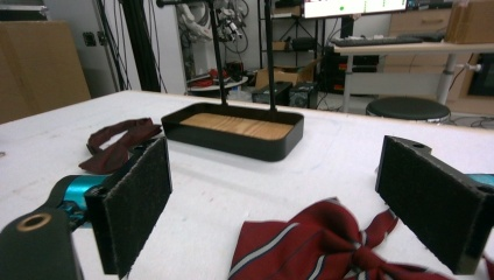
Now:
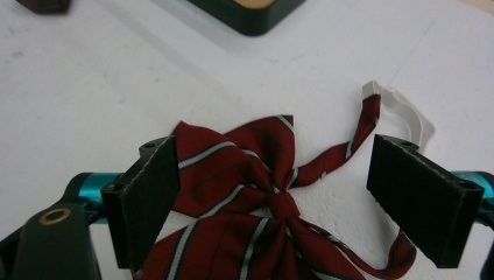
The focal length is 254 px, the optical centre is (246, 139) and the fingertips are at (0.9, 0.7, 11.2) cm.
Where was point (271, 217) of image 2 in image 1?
[365, 271]
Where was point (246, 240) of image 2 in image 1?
out of view
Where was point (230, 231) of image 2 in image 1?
out of view
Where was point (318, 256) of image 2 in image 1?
out of view
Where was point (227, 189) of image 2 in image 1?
[312, 263]
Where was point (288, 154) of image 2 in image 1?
[351, 218]
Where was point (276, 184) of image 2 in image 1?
[355, 241]
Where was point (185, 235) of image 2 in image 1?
out of view
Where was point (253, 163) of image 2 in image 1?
[326, 231]
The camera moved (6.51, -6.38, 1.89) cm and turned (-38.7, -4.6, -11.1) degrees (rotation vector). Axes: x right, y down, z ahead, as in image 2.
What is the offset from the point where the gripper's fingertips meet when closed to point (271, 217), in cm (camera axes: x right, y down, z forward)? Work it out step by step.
Match in image 1: (365, 271)
Lens distortion: small
Corrected for the turn = (365, 271) rotated by (38.7, 4.6, 11.1) degrees = (365, 111)
Disparity in y = 111 - 217 = -106 px
Pixels from centre = 111 - 139 = -28 px
Depth = (focal length * move down - pixels from centre * move ahead) / disparity = (254 * (-6.38) - (-28) * 1.89) / (-106) = (-1620.52 - (-52.92)) / (-106) = -1567.6 / (-106) = 14.8 cm
Right of the camera = (x - centre x) * depth / focal length = (271 - 246) * 14.8 / 254 = 1.5 cm
Down from the camera = (y - centre y) * depth / focal length = (217 - 139) * 14.8 / 254 = 4.5 cm
Offset = (right, down, depth) - fingertips = (1.5, 4.5, 14.8) - (0.9, 0.7, 11.2) = (0.6, 3.8, 3.6) cm
Would closing now pinch that exact spot? no
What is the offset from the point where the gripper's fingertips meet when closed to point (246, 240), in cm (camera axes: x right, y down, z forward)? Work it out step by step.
Match in image 1: out of view, so can't triangulate
Estimated depth: about 14.8 cm
Right of the camera = (x - centre x) * depth / focal length = (246 - 246) * 14.8 / 254 = 0.0 cm
Down from the camera = (y - centre y) * depth / focal length = (240 - 139) * 14.8 / 254 = 5.9 cm
Offset = (right, down, depth) - fingertips = (0.0, 5.9, 14.8) - (0.9, 0.7, 11.2) = (-0.9, 5.2, 3.6) cm
Would closing now pinch that exact spot? no
